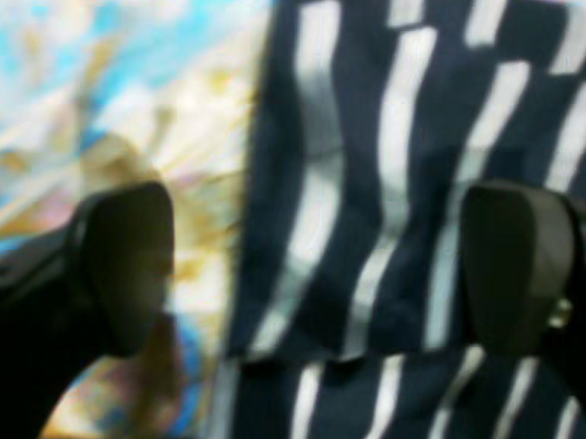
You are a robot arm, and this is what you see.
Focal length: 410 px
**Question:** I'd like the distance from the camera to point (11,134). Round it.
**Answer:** Looks like 11 cm.

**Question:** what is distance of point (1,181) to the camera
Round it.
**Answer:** 11 cm or so.

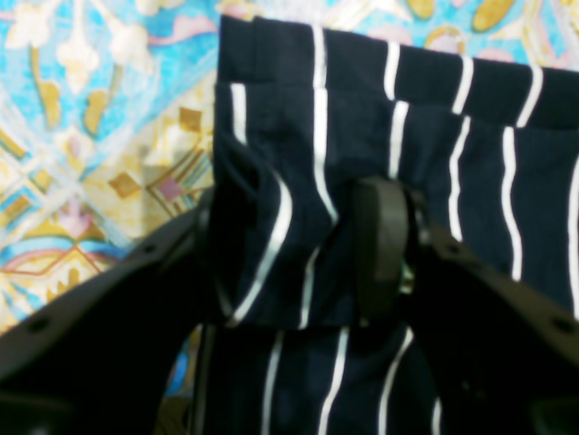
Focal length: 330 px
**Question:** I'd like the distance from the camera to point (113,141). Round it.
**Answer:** Looks like 12 cm.

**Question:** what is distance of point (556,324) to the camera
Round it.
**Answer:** 6 cm or so.

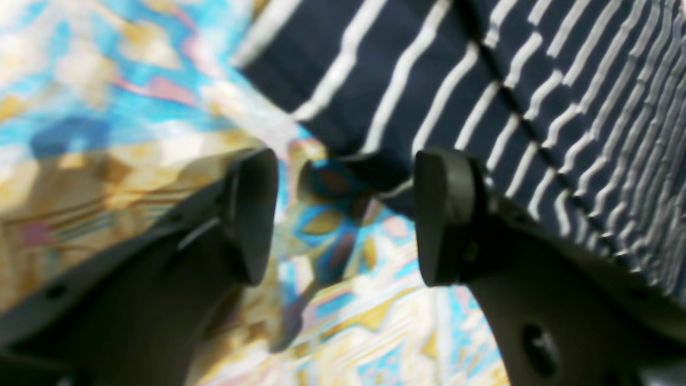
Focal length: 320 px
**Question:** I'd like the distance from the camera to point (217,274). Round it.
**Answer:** Looks like 9 cm.

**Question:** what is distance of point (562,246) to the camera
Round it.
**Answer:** 6 cm or so.

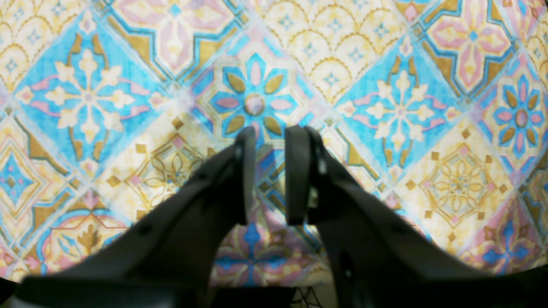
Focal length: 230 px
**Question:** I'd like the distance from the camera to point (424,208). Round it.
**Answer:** Looks like 21 cm.

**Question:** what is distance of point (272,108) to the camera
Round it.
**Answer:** 19 cm or so.

